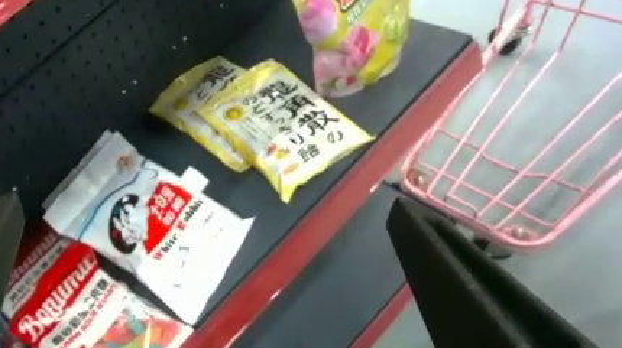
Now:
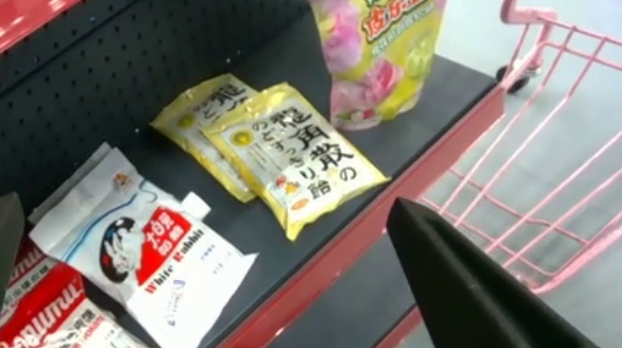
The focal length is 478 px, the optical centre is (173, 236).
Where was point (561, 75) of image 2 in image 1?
[550, 31]
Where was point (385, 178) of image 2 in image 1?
[370, 137]
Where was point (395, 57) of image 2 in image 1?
[370, 22]
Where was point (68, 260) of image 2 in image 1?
[81, 237]
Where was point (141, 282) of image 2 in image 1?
[148, 251]
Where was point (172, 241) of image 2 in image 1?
[175, 212]
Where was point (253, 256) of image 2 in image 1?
[251, 219]
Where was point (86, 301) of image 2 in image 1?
[99, 271]
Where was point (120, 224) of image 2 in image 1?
[126, 201]
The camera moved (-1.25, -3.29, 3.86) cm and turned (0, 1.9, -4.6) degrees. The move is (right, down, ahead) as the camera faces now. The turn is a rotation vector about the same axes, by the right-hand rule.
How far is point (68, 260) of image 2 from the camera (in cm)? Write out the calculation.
Match in image 1: (81, 237)
Lens distortion: small
With the camera's turn undone = (81, 237) rotated by (0, -1.9, 4.6) degrees = (65, 229)
Parallax in y = 229 - 260 = -31 px
Pixels from centre = 229 - 236 = -7 px
Depth = (focal length · move down - pixels from centre · move ahead) / parallax = (478 · (-3.29) - (-7) · 3.86) / (-31) = (-1572.62 - (-27.02)) / (-31) = -1545.6 / (-31) = 49.9 cm
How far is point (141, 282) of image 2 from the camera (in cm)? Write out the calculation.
Match in image 1: (148, 251)
Lens distortion: small
With the camera's turn undone = (148, 251) rotated by (0, -1.9, 4.6) degrees = (131, 248)
Parallax in y = 248 - 282 = -34 px
Pixels from centre = 248 - 236 = 12 px
Depth = (focal length · move down - pixels from centre · move ahead) / parallax = (478 · (-3.29) - 12 · 3.86) / (-34) = (-1572.62 - 46.32) / (-34) = -1618.94 / (-34) = 47.6 cm
